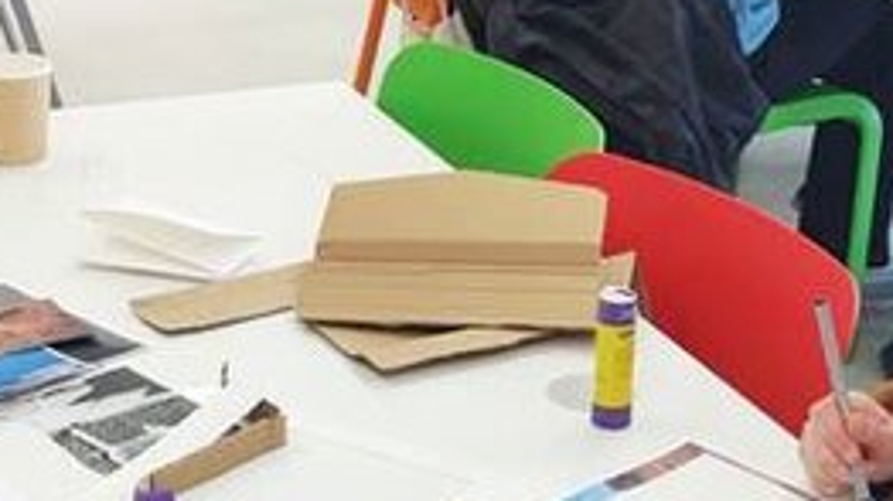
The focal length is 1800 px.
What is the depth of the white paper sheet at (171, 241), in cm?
173.5
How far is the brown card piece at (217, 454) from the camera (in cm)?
134.2
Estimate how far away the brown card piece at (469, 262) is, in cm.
158.9
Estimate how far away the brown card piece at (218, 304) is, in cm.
162.9
